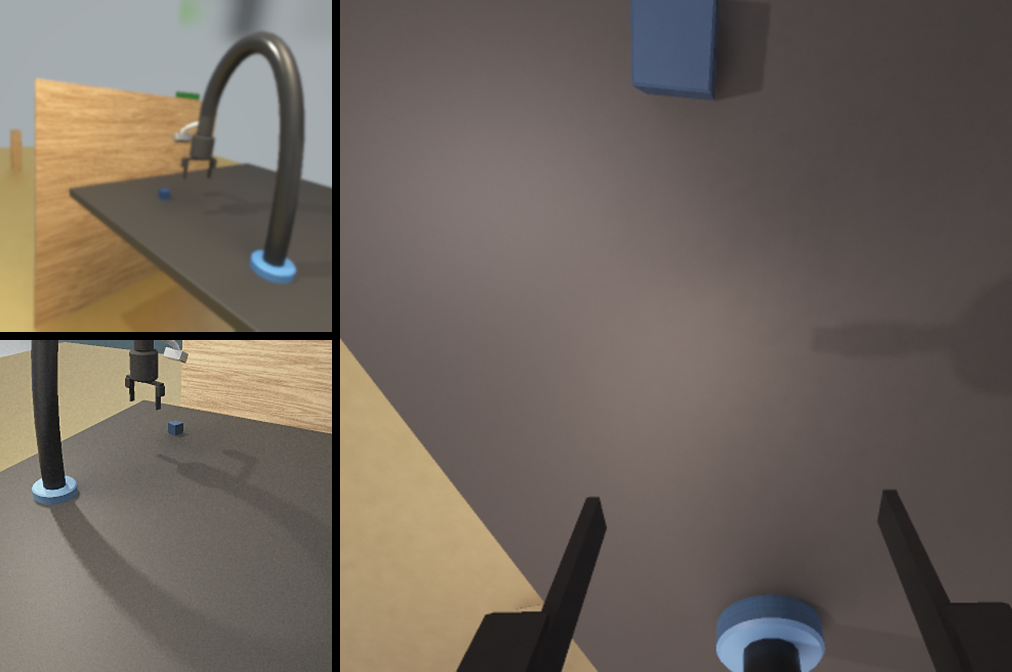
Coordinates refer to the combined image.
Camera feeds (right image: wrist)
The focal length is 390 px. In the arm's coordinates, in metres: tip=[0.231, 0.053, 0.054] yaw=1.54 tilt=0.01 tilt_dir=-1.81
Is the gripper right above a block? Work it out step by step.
Block: pixel (673, 42)
Going straight down, the gripper lands at: (737, 338)
Gap right in the picture ≈ -0.020 m
Gap up in the picture ≈ 0.133 m
Picture right, in the arm's axes = (cos(yaw), sin(yaw)) = (cos(1.54), sin(1.54)) = (0.031, 1.000)
Picture up, in the arm's axes = (-sin(yaw), cos(yaw)) = (-1.000, 0.031)
Move = gap right × picture right + gap up × picture up = -0.020 × (0.031, 1.000) + 0.133 × (-1.000, 0.031) = (-0.134, -0.016) m
Goal = tip + move = (0.231, 0.053) + (-0.134, -0.016) = (0.097, 0.037) m
Length of the move = √((-0.134)² + (-0.016)²) = 0.135 m
Lined up (within 0.02 m)? 0.135 ≥ 0.02, so no
